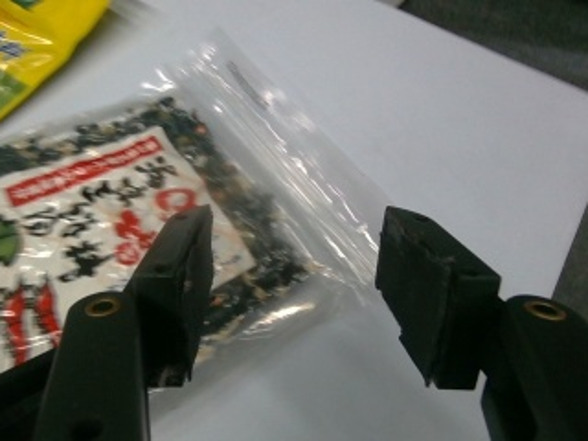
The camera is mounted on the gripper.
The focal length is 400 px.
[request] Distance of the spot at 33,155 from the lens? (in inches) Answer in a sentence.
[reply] From where the picture was taken, the spot at 33,155 is about 7.6 inches away.
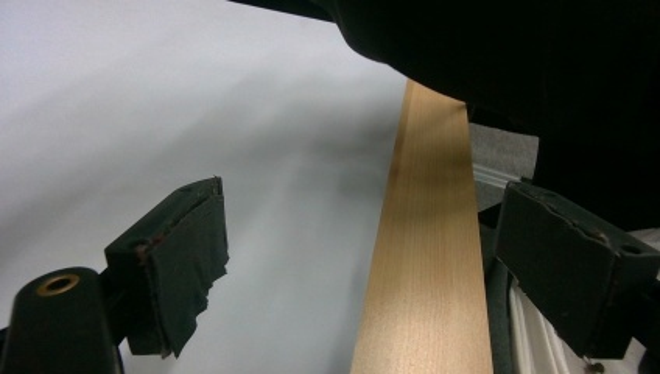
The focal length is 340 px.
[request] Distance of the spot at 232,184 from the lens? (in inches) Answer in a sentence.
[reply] From where the picture was taken, the spot at 232,184 is about 8.5 inches away.
